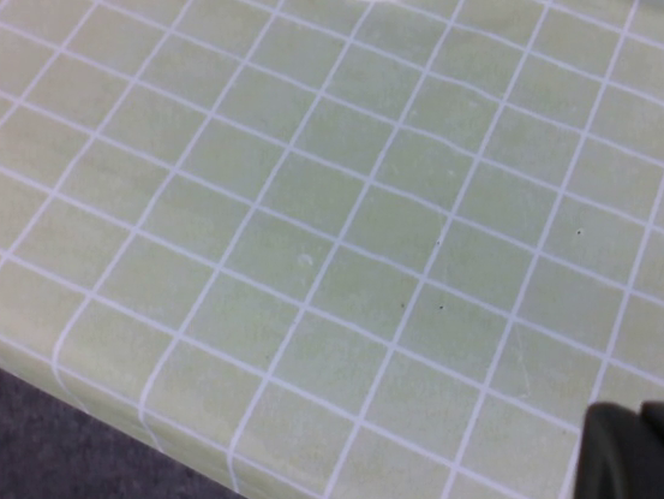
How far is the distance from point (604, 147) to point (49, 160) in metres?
0.30

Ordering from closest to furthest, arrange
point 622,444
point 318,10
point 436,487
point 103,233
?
point 622,444 < point 436,487 < point 103,233 < point 318,10

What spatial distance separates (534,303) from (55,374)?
0.24 m

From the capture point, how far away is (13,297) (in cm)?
36.4

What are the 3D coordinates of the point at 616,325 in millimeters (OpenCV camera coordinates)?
(144, 38, 368)

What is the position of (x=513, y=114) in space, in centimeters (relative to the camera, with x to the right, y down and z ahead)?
(10.3, -7.7, 41.7)

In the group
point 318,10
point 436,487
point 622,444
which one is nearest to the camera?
point 622,444

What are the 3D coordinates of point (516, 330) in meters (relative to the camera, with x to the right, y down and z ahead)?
(0.093, 0.041, 0.365)

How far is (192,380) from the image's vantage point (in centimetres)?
34.9

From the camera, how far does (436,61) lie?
1.410 ft

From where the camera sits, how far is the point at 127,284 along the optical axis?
1.207 feet

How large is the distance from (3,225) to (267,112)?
0.15 meters

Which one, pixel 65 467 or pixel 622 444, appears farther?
pixel 65 467

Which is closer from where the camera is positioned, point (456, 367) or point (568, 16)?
point (456, 367)

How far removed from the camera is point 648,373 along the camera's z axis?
0.36 meters

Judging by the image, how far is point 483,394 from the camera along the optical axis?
1.151ft

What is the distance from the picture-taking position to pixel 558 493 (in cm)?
33.3

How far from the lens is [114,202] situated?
38.6cm

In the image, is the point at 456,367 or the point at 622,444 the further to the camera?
the point at 456,367

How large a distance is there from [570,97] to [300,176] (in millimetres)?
164

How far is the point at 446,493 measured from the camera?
1.088 ft

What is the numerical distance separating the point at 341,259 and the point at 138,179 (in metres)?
0.12

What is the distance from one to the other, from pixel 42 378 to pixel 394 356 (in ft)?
0.58
